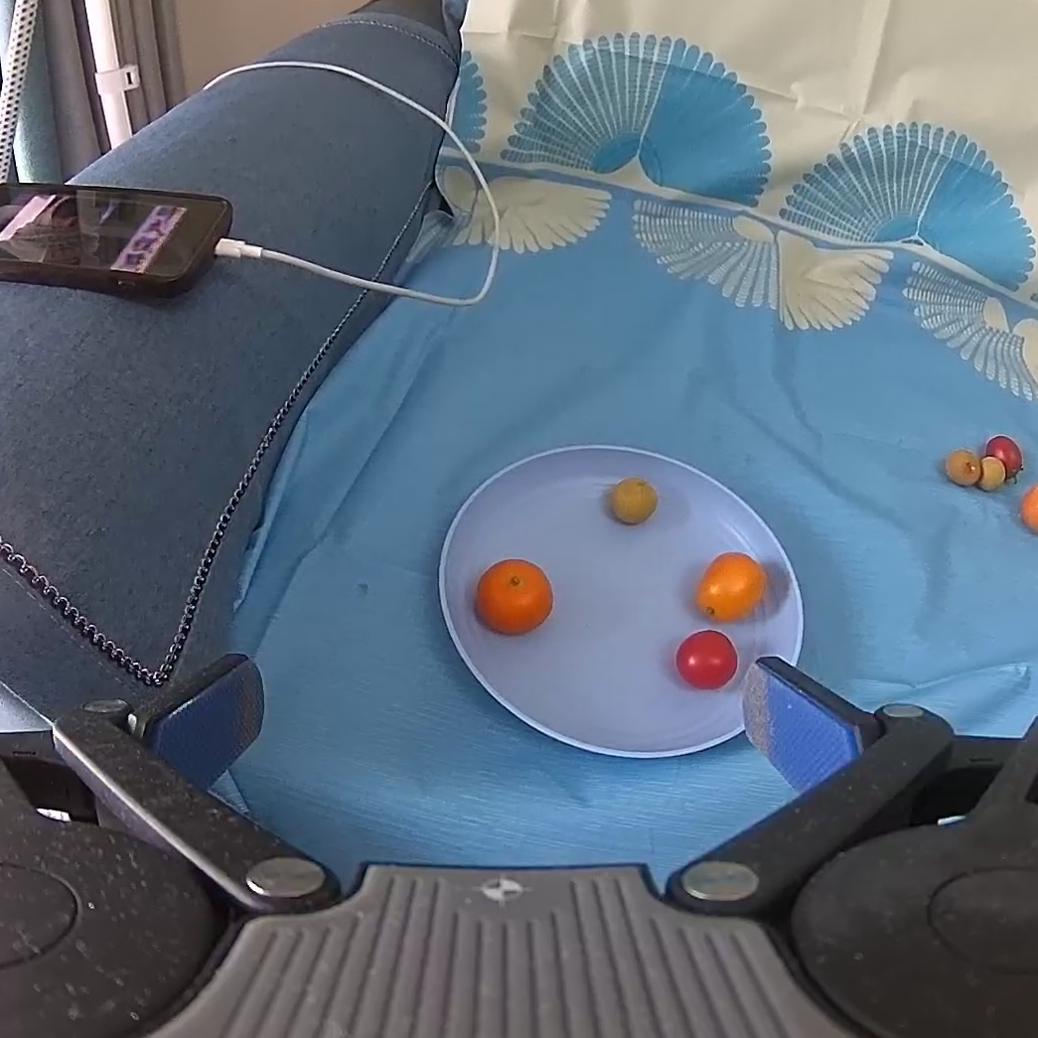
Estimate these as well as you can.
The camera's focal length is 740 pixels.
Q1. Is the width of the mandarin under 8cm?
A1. yes

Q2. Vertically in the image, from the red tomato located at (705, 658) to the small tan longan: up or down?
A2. up

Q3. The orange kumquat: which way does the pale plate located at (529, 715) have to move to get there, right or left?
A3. right

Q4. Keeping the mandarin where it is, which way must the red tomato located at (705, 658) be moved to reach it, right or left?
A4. left

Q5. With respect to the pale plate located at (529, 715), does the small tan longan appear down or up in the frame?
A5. up

